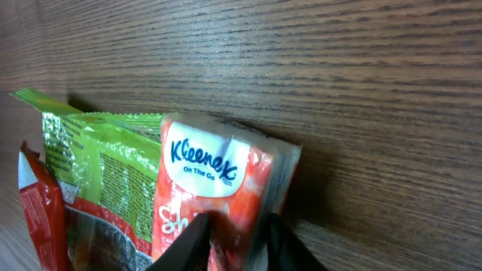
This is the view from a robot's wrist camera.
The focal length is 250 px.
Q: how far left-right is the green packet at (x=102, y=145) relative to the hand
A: Approximately 0.082 meters to the left.
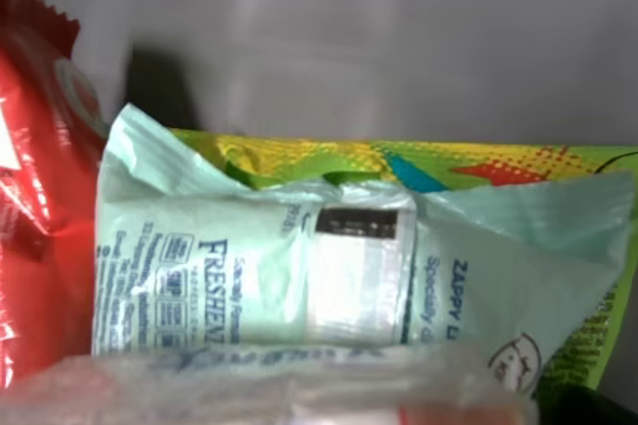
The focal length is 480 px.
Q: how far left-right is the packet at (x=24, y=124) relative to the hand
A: Approximately 0.049 meters to the left.
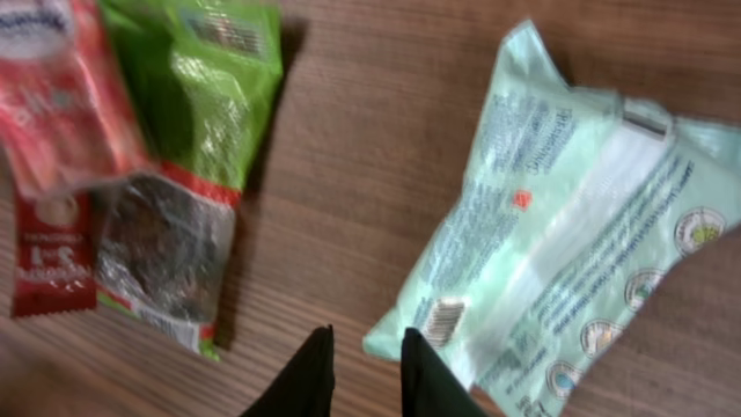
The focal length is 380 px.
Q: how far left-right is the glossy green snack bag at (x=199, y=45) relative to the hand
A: Approximately 0.074 meters to the left.
